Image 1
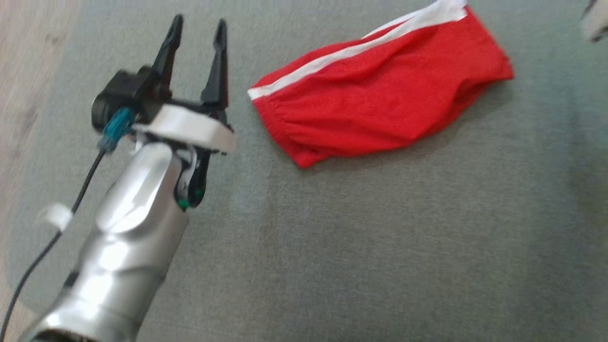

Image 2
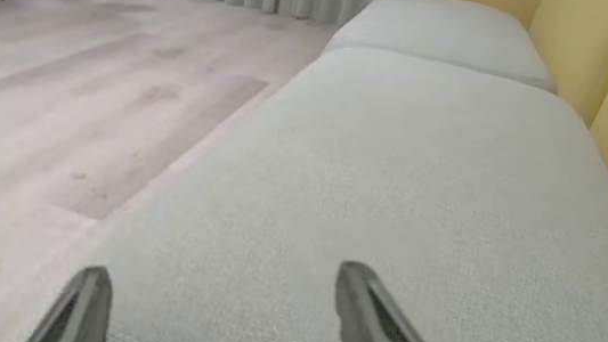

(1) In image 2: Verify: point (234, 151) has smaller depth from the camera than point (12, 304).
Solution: Yes
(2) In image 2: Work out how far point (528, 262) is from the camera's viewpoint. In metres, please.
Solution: Roughly 0.556 metres
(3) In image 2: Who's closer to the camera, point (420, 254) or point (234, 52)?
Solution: Point (420, 254)
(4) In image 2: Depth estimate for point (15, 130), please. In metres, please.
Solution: Roughly 1.407 metres
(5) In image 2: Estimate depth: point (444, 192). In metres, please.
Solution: Roughly 0.657 metres
